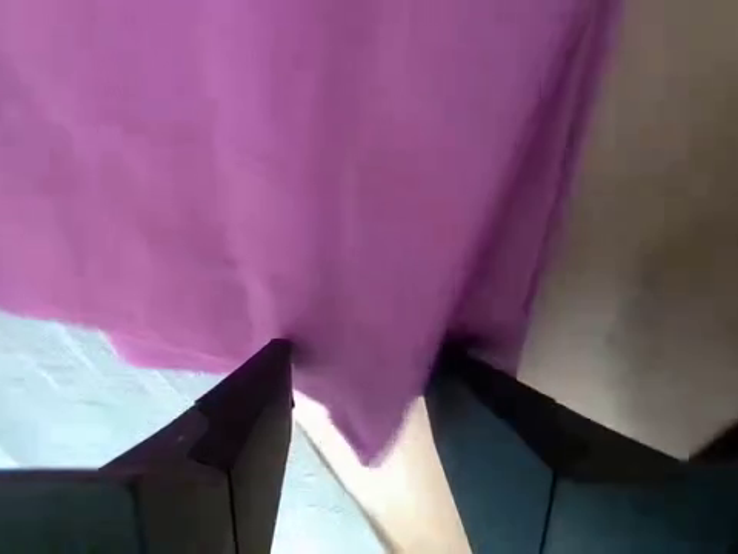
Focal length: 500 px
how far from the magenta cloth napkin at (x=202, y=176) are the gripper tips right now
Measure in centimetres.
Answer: Approx. 5.2 cm
